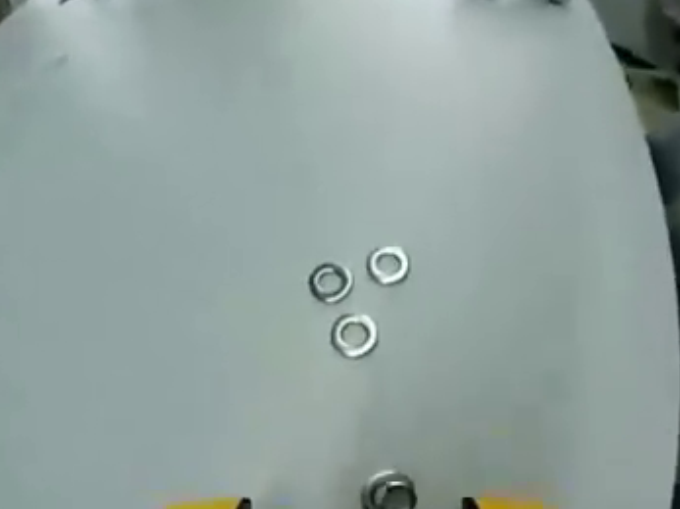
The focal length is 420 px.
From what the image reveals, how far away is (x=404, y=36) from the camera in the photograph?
0.302 m

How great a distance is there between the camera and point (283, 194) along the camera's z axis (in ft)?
0.707

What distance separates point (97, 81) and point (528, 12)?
16.52 inches

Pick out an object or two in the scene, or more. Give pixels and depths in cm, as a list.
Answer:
- stud (385, 500): 13.6 cm

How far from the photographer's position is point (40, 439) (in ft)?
0.498

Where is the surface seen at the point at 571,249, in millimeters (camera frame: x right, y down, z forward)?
(118, -6, 189)

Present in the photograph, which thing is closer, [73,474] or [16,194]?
[73,474]

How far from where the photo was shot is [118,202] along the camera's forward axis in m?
0.225

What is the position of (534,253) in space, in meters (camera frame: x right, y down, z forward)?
(0.095, -0.003, 0.189)

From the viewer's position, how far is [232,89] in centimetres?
27.3

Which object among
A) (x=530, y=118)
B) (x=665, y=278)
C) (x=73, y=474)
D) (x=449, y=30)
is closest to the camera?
(x=73, y=474)

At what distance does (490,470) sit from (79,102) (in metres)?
0.401

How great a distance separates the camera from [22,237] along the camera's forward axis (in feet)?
0.726

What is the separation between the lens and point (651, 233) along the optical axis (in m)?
0.193

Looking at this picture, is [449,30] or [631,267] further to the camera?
[449,30]

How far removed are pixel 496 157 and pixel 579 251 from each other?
72 millimetres

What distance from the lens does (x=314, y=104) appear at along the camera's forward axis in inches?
10.03

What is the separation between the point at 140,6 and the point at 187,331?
46.4 centimetres
